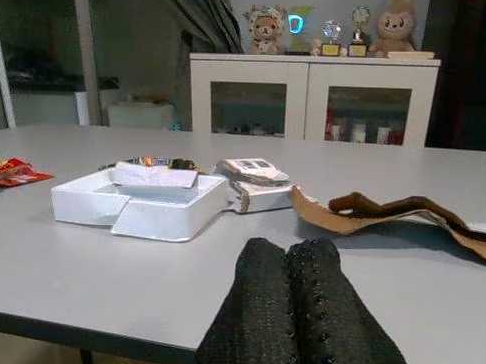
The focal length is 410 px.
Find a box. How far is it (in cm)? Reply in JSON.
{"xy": [171, 215], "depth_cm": 35.9}
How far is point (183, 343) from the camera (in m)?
0.237
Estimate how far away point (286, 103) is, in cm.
124.4
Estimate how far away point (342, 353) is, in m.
0.060
